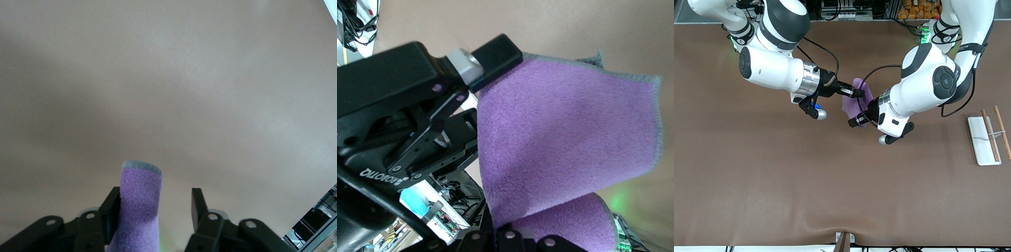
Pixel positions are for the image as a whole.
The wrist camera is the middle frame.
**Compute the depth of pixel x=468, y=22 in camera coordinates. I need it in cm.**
60.1 cm.

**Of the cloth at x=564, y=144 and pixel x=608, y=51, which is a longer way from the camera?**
Pixel x=608, y=51.

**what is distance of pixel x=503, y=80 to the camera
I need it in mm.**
154 mm.

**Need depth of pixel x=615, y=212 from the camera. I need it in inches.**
28.8 in.

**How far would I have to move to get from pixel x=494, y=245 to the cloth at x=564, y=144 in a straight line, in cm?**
6.8 cm.

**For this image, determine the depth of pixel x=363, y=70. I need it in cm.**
12.3 cm.

